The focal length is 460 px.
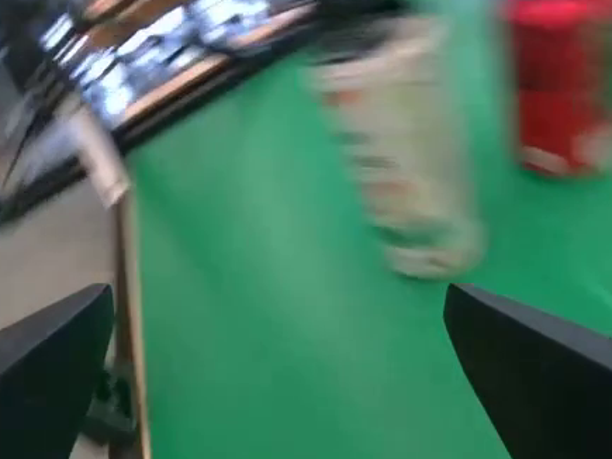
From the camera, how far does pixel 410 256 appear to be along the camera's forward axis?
291mm

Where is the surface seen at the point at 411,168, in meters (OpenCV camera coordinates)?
(0.053, -0.031, 0.244)

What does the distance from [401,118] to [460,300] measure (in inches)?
5.40

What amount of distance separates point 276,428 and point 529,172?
0.788ft

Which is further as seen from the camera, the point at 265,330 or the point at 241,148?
the point at 241,148

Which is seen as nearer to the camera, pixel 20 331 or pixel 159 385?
pixel 20 331

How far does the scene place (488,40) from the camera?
0.457 m

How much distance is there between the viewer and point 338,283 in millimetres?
361

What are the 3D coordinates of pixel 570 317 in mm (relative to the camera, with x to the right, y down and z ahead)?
(133, 45, 249)

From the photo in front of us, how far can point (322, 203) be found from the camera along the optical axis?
44.0 centimetres

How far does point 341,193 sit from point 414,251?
16.2 centimetres

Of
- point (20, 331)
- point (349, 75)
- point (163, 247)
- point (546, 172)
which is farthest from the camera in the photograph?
point (163, 247)

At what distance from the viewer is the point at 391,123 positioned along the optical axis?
0.737 feet

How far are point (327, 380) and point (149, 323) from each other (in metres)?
0.209

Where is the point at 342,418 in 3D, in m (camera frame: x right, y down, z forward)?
(0.021, 0.115, 0.282)

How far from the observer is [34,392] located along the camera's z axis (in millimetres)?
67

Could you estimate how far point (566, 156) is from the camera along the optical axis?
1.005 feet

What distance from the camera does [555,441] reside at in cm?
8.2

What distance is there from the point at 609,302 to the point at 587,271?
0.023 metres

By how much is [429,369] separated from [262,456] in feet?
0.385

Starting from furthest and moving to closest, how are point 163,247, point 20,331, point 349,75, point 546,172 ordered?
point 163,247 > point 546,172 > point 349,75 > point 20,331

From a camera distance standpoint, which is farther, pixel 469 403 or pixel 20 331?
pixel 469 403

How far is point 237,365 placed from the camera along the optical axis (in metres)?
0.349
